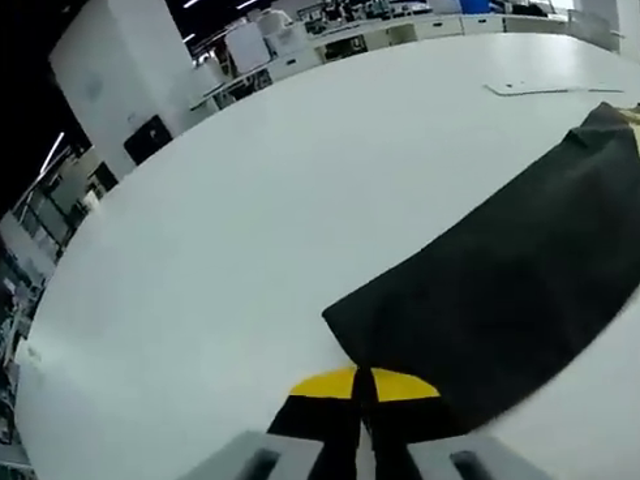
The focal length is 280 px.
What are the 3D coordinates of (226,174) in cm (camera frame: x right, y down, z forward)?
(-15.1, -10.4, 41.2)

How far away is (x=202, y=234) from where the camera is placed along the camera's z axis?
319 mm

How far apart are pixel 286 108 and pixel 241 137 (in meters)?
0.11

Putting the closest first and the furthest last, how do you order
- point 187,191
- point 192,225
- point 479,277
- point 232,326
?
1. point 479,277
2. point 232,326
3. point 192,225
4. point 187,191

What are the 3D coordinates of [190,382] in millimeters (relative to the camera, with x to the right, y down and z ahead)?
(-104, 106, 175)

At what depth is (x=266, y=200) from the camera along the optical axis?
30.0 cm

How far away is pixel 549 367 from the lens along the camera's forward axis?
84 mm

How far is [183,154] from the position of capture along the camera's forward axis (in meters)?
0.68

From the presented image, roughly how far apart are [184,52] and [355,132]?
3075 mm

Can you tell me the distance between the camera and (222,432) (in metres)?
0.14

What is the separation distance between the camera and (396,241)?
182 millimetres

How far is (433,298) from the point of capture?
0.14m

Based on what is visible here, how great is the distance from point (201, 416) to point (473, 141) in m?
0.33

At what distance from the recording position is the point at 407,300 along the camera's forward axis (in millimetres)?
142

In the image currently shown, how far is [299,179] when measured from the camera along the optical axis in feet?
0.98

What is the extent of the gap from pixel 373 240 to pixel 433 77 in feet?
1.18

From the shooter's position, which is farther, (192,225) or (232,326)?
(192,225)

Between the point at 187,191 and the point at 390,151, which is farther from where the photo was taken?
the point at 187,191

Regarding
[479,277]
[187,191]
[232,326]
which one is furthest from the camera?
[187,191]

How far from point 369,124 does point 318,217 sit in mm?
161

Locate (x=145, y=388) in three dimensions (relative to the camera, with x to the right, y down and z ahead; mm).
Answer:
(-168, 130, 189)

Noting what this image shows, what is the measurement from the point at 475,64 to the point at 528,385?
526mm

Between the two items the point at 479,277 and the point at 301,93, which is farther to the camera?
the point at 301,93
